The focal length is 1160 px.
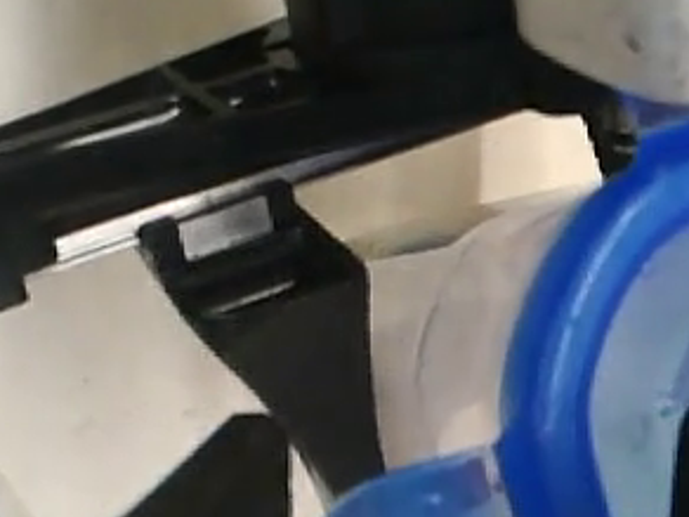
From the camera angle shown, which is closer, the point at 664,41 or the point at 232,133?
the point at 664,41

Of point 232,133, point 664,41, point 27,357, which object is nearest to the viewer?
point 664,41

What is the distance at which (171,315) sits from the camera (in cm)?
28.4

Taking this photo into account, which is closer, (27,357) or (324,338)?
(324,338)

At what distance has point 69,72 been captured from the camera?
0.273 meters

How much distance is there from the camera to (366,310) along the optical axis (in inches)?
6.24

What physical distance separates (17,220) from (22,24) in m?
0.132

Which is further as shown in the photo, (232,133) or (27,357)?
(27,357)

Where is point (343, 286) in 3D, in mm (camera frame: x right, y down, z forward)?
(0, 4, 156)

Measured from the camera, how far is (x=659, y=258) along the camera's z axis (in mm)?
138

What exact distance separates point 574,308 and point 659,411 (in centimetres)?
1.7

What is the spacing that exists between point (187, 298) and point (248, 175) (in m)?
0.018

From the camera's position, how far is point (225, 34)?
28.5 centimetres

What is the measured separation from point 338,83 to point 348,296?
0.093ft

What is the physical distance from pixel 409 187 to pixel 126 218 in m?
0.161

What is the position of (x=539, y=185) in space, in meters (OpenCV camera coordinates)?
(0.054, -0.020, 0.321)

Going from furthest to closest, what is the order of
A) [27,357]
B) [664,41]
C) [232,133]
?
[27,357] > [232,133] > [664,41]

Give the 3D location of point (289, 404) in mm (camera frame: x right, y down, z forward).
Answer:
(-7, 20, 159)

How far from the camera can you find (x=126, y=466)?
0.926ft

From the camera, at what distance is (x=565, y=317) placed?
136mm

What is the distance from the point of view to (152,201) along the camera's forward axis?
15.2cm

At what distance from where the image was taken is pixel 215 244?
0.156m

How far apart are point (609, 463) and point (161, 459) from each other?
168mm
